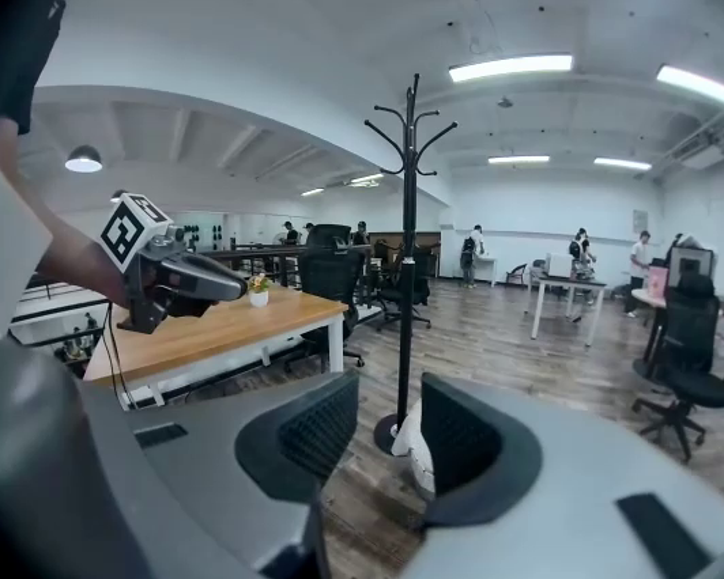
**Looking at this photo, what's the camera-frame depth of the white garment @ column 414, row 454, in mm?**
555

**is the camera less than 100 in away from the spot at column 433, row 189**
No.

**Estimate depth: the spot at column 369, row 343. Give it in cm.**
215.6

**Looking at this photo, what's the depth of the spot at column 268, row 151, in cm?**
453.9

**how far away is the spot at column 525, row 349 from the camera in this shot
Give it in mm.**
1700

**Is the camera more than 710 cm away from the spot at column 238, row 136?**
No.

